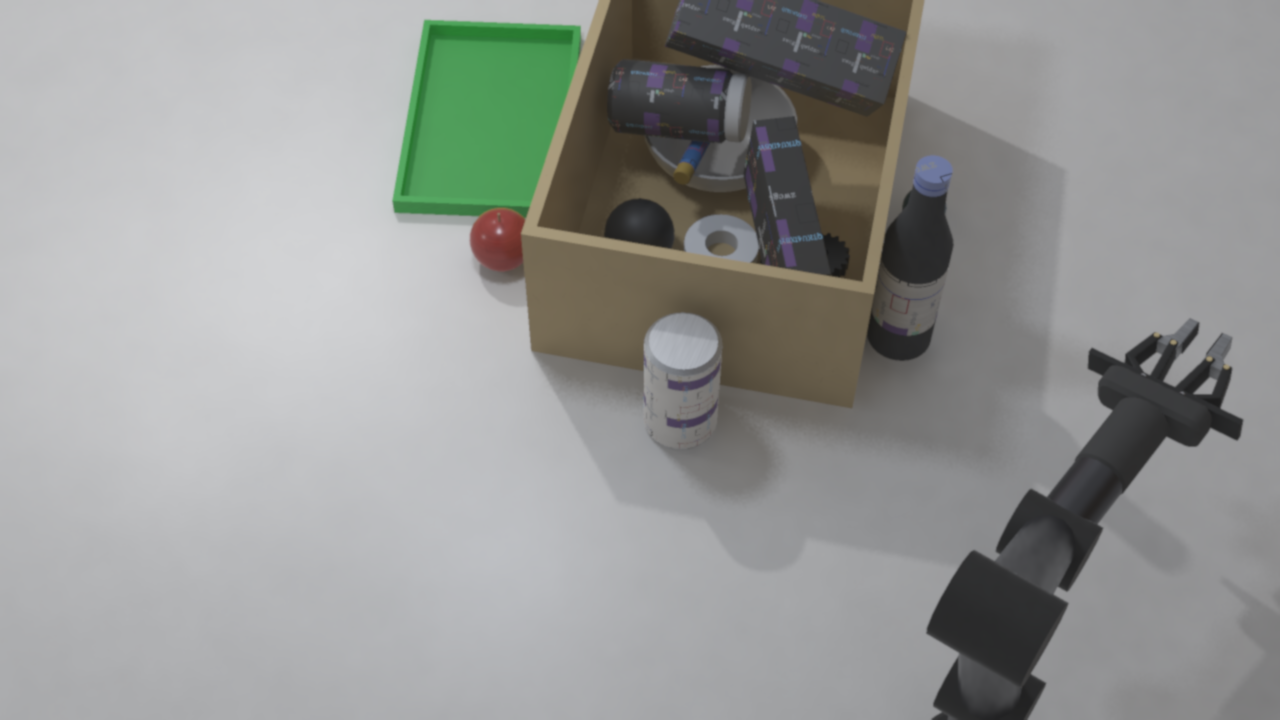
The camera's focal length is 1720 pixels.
Identify whichever of the spot at [862, 118] and the can at [681, 380] lies farther from the camera.
1) the spot at [862, 118] 2) the can at [681, 380]
=> 1
Identify whichever of the spot at [986, 624] and the box at [783, 198] lies farther from the camera.
1) the box at [783, 198] 2) the spot at [986, 624]
=> 1
What's the depth to the spot at [737, 424]?
1) 1.4 ft 2) 2.1 ft 3) 5.1 ft 4) 3.3 ft
=> 3
Is the spot at [1198, 50] further back in the scene than the spot at [1079, 422]?
1) Yes 2) No
=> 1
So is the ball at [641, 224] further from the camera than 3 ft, would you say?
1) No 2) Yes
=> 2
depth from camera for the jar at [679, 101]
1) 10.8 ft 2) 2.6 ft 3) 22.3 ft 4) 5.3 ft
=> 4
what's the real distance the can at [681, 380] to the jar at [679, 101]
1) 0.2 ft 2) 0.6 ft 3) 1.0 ft 4) 0.3 ft
=> 3
Guess how far the spot at [1180, 378] is from the lens.
1) 5.2 ft 2) 2.0 ft 3) 3.2 ft 4) 8.4 ft
=> 1
